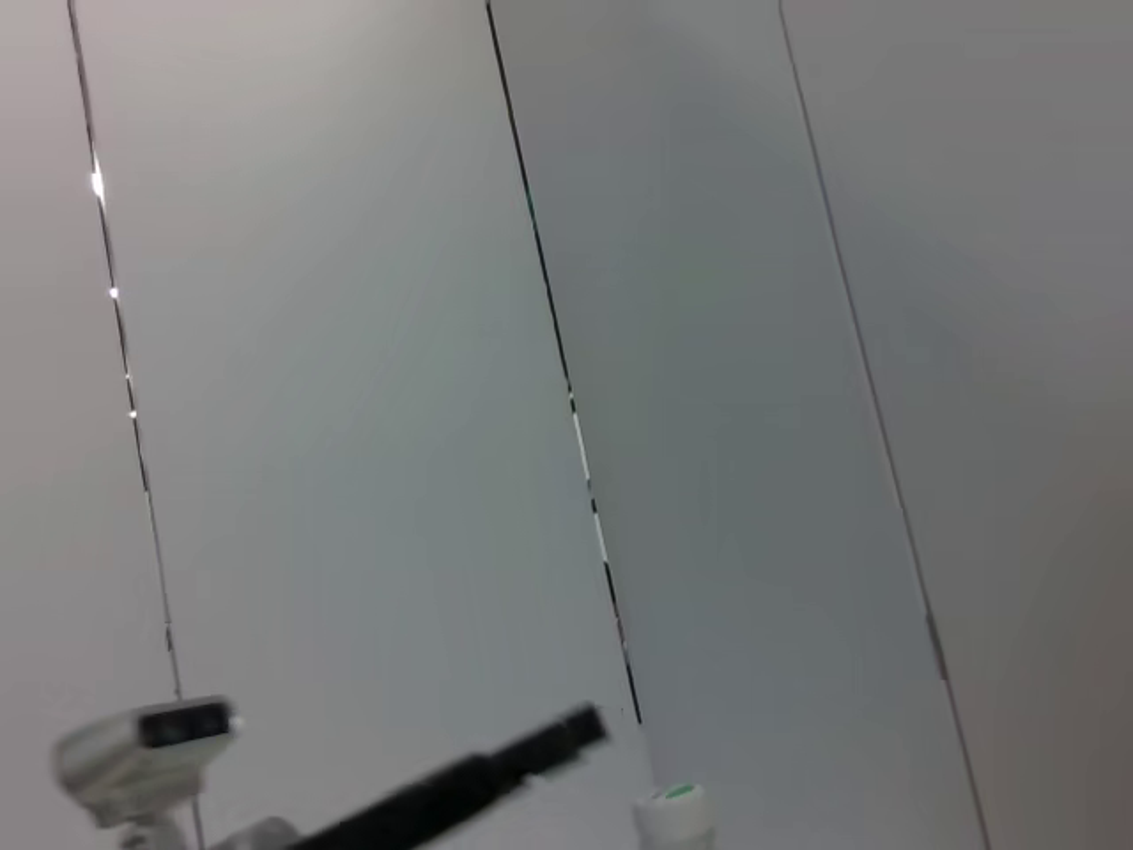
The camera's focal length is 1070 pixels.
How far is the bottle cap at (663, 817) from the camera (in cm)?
43.9
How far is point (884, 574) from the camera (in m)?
0.731
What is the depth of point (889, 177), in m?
0.686
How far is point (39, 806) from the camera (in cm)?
83.7
